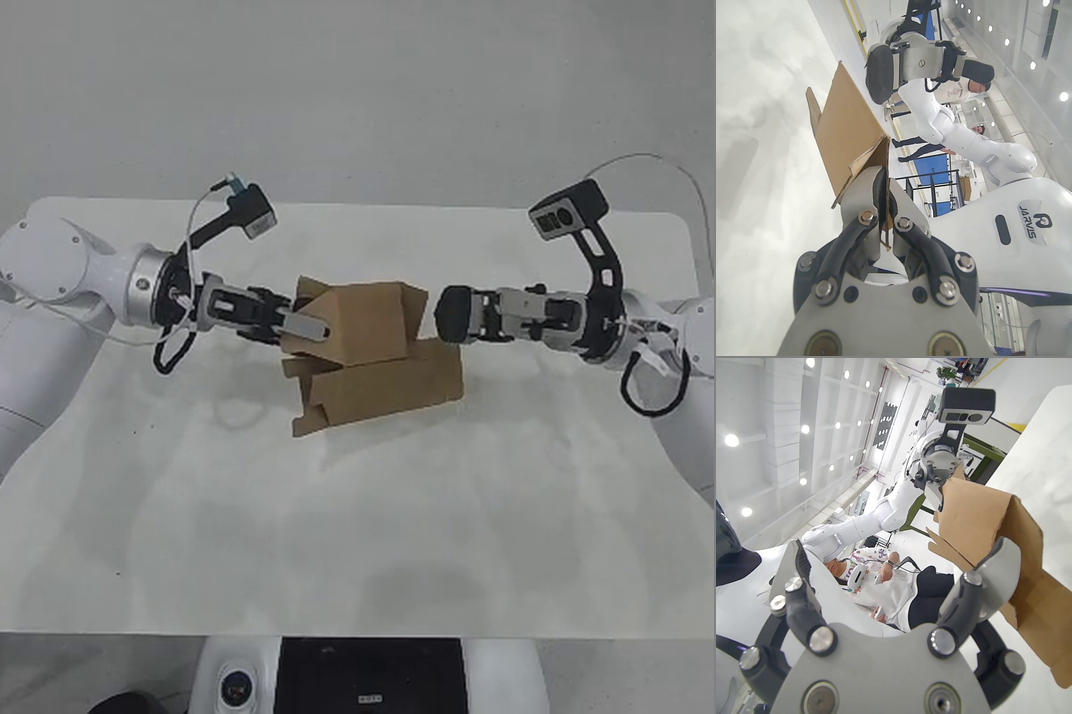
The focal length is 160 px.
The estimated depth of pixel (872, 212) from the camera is 8.8 centimetres.
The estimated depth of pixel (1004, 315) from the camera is 375.7 centimetres.
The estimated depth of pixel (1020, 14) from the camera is 348.7 centimetres.
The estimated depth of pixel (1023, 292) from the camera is 32.3 centimetres.
